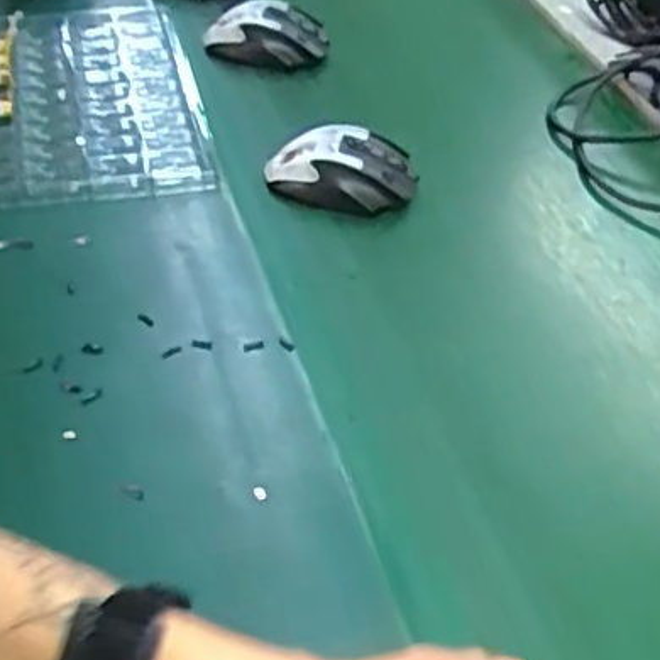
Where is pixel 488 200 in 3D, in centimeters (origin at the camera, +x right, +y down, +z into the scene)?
(12.6, -10.2, 78.3)

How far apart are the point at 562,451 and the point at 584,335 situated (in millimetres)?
97

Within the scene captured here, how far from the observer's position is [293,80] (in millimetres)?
911

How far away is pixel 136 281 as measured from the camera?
64.7cm

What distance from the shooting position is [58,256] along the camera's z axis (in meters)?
0.668

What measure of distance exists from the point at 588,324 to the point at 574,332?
1.5 centimetres

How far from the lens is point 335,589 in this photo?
0.547m

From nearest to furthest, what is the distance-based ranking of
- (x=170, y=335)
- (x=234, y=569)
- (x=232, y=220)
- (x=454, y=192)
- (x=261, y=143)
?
(x=234, y=569)
(x=170, y=335)
(x=232, y=220)
(x=454, y=192)
(x=261, y=143)

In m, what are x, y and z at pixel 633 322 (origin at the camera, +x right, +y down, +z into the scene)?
(0.215, -0.004, 0.689)

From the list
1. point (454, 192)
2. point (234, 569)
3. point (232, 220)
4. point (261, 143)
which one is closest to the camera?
point (234, 569)

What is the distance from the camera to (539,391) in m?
0.638

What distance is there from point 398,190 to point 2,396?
1.139 feet

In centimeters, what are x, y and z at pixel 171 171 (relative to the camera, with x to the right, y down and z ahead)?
(-12.5, -12.3, 75.0)

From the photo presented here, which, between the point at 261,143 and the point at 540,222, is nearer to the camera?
the point at 540,222

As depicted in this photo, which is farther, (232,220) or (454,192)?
(454,192)

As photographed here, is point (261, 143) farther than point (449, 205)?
Yes

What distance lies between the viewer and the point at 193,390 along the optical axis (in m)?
0.581

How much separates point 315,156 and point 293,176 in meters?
0.023

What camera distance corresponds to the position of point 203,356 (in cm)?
60.3

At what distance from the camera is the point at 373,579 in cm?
54.9

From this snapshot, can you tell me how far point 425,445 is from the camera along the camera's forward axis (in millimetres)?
624

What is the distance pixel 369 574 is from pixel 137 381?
18.6 centimetres

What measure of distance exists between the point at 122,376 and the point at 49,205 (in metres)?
0.196
